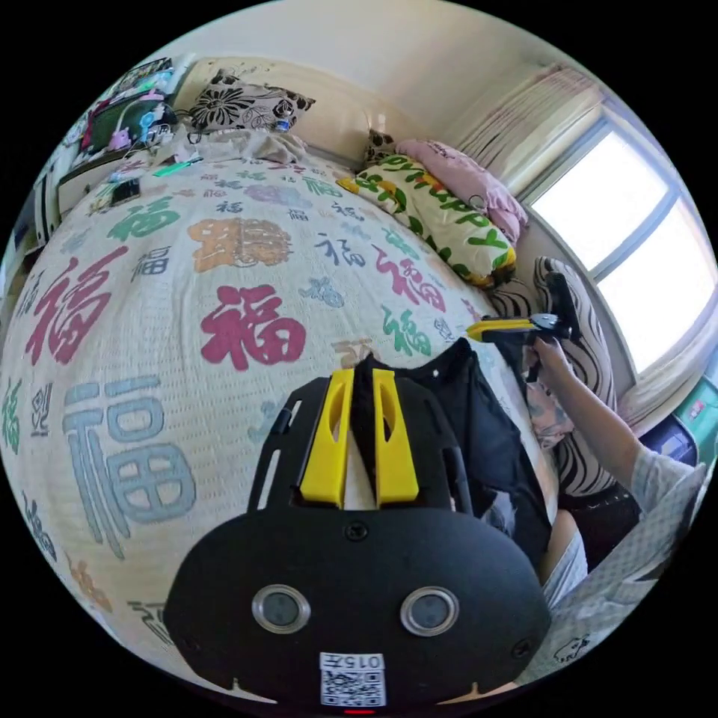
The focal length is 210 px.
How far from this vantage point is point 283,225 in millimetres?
344

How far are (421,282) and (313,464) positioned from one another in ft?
1.702

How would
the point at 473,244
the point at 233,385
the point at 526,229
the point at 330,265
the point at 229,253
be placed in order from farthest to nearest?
the point at 526,229 > the point at 473,244 > the point at 330,265 > the point at 229,253 > the point at 233,385

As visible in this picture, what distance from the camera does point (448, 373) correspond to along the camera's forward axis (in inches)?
13.45

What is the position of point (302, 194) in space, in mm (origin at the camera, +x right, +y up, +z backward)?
(-174, 489, -465)

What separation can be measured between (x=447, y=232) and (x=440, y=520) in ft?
3.114

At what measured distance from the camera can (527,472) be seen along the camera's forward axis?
36.8 cm

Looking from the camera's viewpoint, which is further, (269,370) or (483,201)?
(483,201)

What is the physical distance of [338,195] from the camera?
573 millimetres

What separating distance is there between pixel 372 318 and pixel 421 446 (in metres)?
0.272

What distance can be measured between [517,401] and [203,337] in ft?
2.337

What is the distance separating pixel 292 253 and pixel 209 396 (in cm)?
26.6

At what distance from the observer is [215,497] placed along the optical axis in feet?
0.416

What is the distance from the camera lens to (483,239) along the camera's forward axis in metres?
0.676

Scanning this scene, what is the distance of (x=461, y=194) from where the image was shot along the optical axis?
68.7 cm

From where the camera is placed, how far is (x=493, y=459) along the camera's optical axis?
0.313 m

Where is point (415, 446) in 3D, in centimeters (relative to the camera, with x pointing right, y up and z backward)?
(2.0, -3.0, -7.5)

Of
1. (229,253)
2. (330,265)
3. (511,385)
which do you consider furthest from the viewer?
(511,385)

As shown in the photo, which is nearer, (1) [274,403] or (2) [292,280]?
(1) [274,403]

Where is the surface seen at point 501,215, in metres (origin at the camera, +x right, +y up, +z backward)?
(0.648, 0.710, -0.700)

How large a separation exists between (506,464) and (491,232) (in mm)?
877

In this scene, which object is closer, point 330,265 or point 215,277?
point 215,277

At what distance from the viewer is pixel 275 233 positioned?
0.319 m
